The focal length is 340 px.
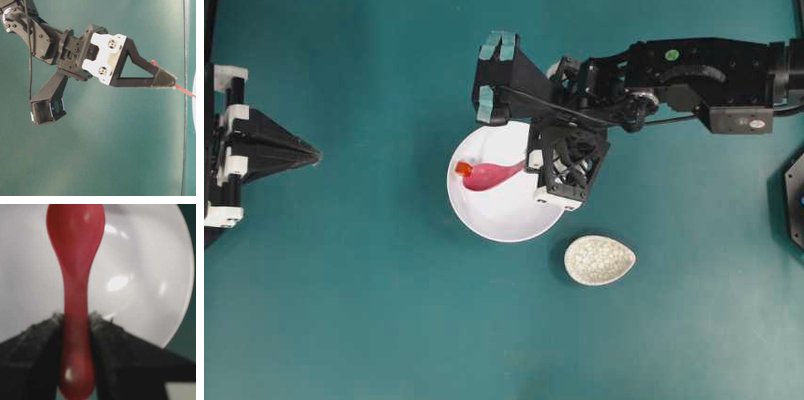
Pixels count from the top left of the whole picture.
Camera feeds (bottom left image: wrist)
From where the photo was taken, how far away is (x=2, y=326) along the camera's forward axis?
241 mm

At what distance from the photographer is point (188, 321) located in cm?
28.1

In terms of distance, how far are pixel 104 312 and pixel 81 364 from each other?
12.0cm

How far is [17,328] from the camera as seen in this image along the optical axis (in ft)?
0.822

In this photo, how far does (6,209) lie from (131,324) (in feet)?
0.393

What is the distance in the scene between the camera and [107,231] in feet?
0.858

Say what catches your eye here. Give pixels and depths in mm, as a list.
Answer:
- bowl [4, 273]: 253 mm
- spoon [74, 257]: 168 mm

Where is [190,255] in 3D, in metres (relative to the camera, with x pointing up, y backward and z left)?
(0.027, -0.204, -0.054)

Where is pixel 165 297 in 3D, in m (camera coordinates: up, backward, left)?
(0.003, -0.231, -0.045)

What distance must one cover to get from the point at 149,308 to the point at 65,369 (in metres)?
0.109

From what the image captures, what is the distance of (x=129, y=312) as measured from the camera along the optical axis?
259mm

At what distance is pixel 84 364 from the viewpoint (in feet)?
0.500

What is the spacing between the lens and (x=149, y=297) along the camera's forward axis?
0.248 meters

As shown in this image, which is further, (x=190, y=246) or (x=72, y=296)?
(x=190, y=246)

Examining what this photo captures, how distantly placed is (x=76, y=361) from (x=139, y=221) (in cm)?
12.9

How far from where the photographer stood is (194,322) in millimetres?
281

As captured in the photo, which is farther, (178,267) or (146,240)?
(146,240)

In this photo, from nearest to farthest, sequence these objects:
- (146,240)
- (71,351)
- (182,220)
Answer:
1. (71,351)
2. (182,220)
3. (146,240)
